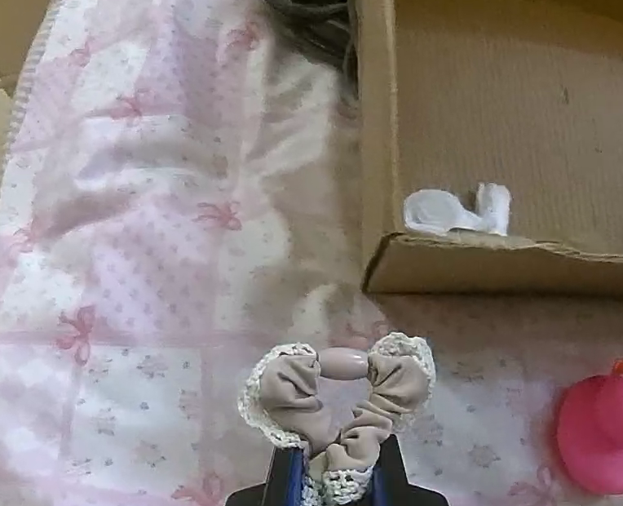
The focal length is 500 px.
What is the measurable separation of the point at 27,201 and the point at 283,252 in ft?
0.56

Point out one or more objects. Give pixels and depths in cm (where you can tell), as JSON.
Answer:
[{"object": "beige scrunchie", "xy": [338, 392]}, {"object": "bed", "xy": [147, 219], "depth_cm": 21.8}]

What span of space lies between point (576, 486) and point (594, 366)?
5.2 centimetres

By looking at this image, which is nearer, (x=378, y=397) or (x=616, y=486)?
(x=378, y=397)

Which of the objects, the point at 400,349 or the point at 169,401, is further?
the point at 169,401

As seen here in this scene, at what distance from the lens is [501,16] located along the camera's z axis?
251 millimetres

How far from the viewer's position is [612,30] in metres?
0.25

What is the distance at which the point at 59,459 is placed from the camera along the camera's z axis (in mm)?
173

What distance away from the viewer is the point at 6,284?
0.764ft

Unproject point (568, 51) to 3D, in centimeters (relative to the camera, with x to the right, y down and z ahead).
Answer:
(14.4, -12.0, 24.5)

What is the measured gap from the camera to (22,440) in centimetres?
17.8

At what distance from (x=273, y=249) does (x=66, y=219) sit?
0.12 meters

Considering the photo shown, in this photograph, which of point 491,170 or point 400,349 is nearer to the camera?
point 400,349

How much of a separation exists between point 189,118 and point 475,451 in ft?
0.69

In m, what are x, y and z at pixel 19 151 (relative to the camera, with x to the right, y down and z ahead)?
(-0.188, -0.071, 0.283)

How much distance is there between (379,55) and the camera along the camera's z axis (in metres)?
0.14

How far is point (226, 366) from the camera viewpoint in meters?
0.19

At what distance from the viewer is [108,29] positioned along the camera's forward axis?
291 mm
